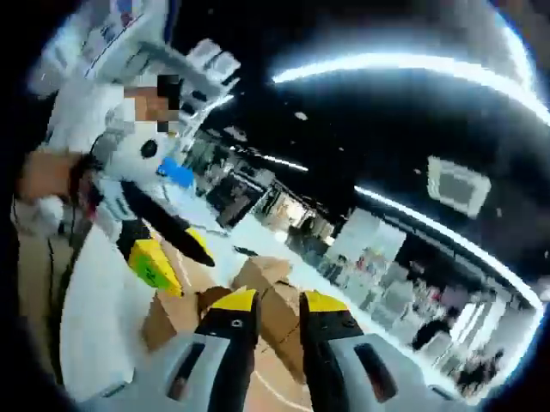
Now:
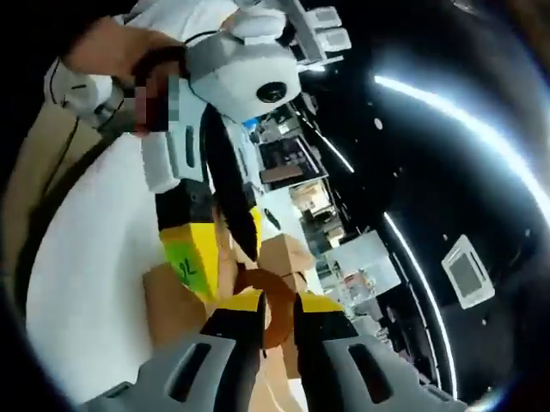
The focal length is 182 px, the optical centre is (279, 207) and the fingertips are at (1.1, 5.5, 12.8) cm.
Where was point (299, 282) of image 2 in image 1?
[284, 291]
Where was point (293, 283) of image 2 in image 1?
[277, 294]
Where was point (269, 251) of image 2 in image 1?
[245, 276]
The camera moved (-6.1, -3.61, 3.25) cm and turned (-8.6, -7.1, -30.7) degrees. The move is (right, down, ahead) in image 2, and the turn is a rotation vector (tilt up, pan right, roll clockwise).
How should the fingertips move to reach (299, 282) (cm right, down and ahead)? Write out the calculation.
Match in image 1: (284, 291)
Lens distortion: too large to triangulate
Depth by eye ~ 32.5 cm
Right of the camera ~ 3.9 cm
Down from the camera ~ 14.5 cm
Offset = (right, down, depth) - fingertips = (3.9, 14.5, 32.5) - (1.1, 5.5, 12.8) = (2.8, 9.0, 19.7) cm
Between the fingers? no
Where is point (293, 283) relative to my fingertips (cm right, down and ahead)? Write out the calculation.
Match in image 1: (277, 294)
Lens distortion: too large to triangulate
Depth by eye ~ 30.6 cm
Right of the camera ~ 2.6 cm
Down from the camera ~ 13.8 cm
Offset = (right, down, depth) - fingertips = (2.6, 13.8, 30.6) - (1.1, 5.5, 12.8) = (1.5, 8.3, 17.8) cm
Between the fingers? no
